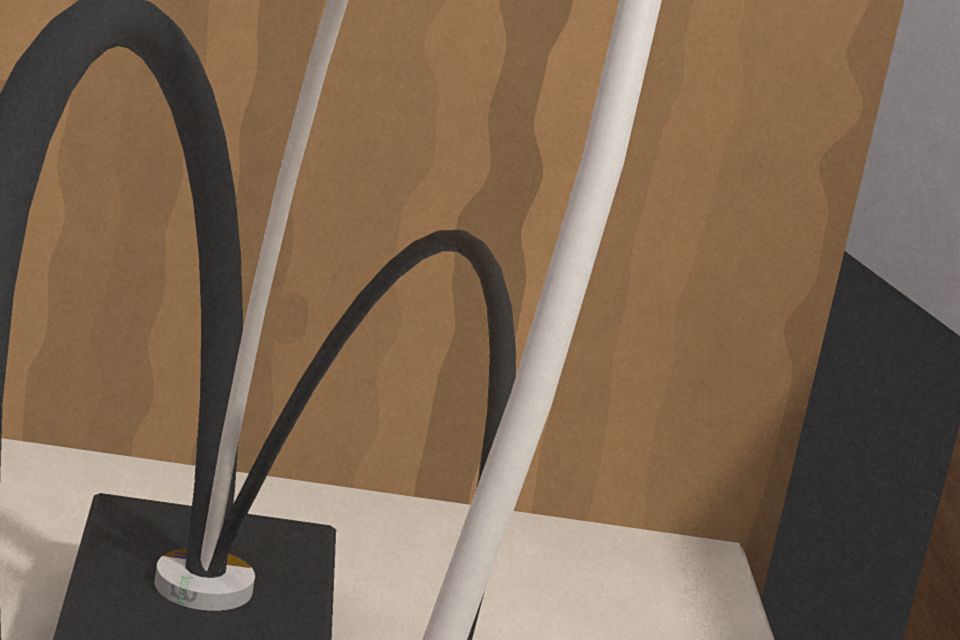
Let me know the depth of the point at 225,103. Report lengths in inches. 28.2 inches
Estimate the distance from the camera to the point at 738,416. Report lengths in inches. 30.0 inches
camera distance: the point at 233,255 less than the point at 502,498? no
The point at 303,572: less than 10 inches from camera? no
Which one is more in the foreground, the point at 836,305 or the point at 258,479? the point at 258,479
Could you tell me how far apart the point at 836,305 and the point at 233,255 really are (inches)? 123.8 inches
